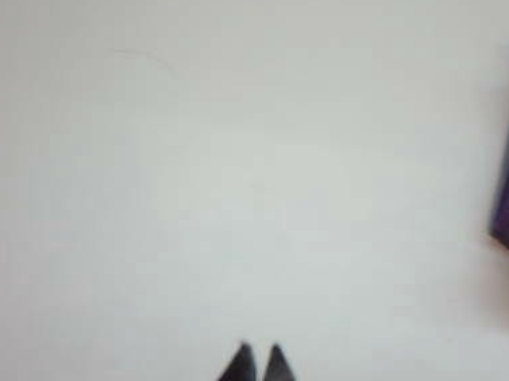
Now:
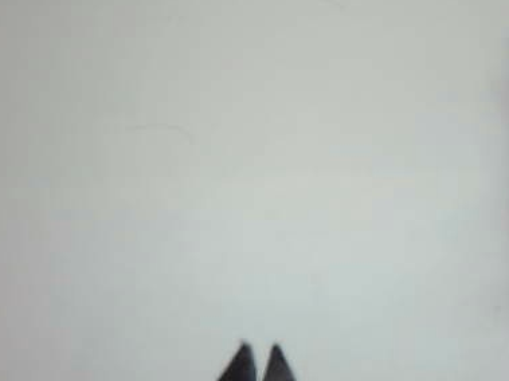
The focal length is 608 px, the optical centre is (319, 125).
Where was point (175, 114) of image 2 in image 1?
[158, 46]
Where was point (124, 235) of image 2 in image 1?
[87, 159]
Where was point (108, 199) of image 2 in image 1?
[75, 118]
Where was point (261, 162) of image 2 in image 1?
[240, 115]
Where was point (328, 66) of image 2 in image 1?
[321, 32]
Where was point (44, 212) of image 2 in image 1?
[5, 118]
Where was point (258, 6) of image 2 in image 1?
out of view
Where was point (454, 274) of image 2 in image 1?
[413, 262]
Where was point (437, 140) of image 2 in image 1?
[416, 129]
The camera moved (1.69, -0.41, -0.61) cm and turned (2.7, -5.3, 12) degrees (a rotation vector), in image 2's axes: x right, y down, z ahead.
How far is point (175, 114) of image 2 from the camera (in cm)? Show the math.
Match in image 1: (158, 46)
Lens distortion: small
Corrected for the turn = (158, 46) rotated by (-2.7, 5.3, -12) degrees = (207, 105)
Disparity in x = 207 - 175 = 32 px
Pixels from centre = 207 - 319 = -112 px
Depth = (focal length · move right - pixels from centre · move ahead) / disparity = (608 · 1.69 - (-112) · (-0.61)) / 32 = (1027.52 - 68.32) / 32 = 959.2 / 32 = 30.0 cm
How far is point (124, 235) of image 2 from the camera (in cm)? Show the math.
Match in image 1: (87, 159)
Lens distortion: small
Corrected for the turn = (87, 159) rotated by (-2.7, 5.3, -12) degrees = (163, 227)
Disparity in x = 163 - 124 = 39 px
Pixels from centre = 163 - 319 = -156 px
Depth = (focal length · move right - pixels from centre · move ahead) / disparity = (608 · 1.69 - (-156) · (-0.61)) / 39 = (1027.52 - 95.16) / 39 = 932.36 / 39 = 23.9 cm
